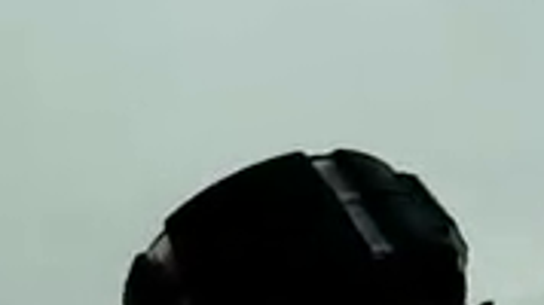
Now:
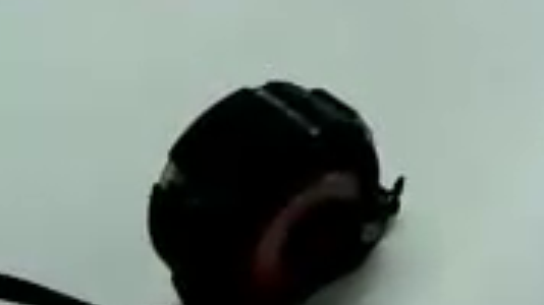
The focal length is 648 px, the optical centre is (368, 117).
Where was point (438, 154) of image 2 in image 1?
[543, 266]
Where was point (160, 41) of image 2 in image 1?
[248, 36]
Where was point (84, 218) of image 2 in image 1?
[82, 237]
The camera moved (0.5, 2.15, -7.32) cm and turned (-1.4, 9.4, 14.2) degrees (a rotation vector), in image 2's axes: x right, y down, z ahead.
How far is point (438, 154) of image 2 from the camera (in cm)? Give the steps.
In image 1: (543, 266)
Lens distortion: too large to triangulate
Depth by eye ≈ 33.5 cm
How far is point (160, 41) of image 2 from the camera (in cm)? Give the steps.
In image 1: (248, 36)
Lens distortion: too large to triangulate
Depth by eye ≈ 40.2 cm
